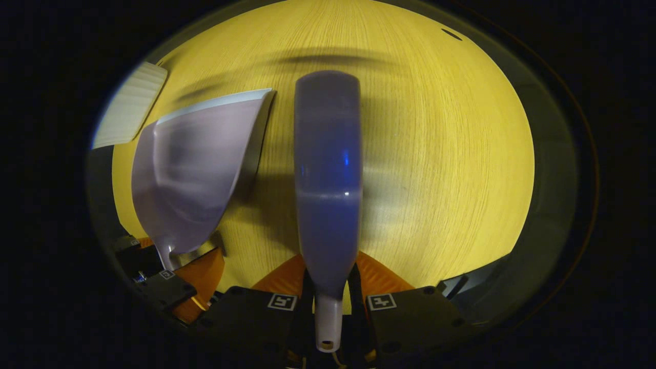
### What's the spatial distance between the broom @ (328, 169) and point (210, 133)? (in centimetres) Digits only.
14.1

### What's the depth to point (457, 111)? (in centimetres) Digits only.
11.4

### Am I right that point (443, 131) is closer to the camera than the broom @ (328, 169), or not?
no

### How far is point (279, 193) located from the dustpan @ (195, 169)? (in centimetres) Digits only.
10.6

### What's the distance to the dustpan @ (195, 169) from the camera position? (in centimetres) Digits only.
13.3

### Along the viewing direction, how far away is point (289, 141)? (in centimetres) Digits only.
13.0

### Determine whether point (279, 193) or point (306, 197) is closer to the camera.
point (306, 197)

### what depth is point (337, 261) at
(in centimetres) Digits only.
9.0

